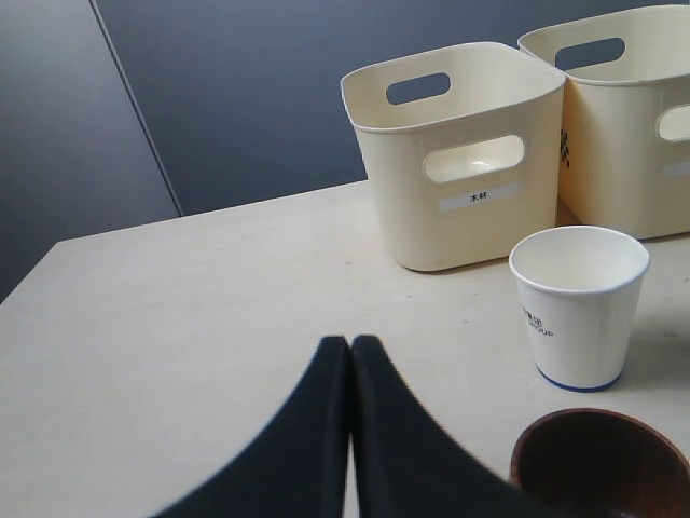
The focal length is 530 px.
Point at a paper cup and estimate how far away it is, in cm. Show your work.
Position in the image: (578, 274)
Endpoints: (549, 380), (587, 226)
Apparent size = sqrt((587 - 549)^2 + (380 - 226)^2) = 159 px
Real size ≈ 10.9 cm
Distance from the camera = focal length * real size / apparent size = 530 * 10.9 / 159 = 36.3 cm
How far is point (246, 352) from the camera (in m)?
0.466
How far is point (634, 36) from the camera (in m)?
0.622
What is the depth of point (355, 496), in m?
0.102
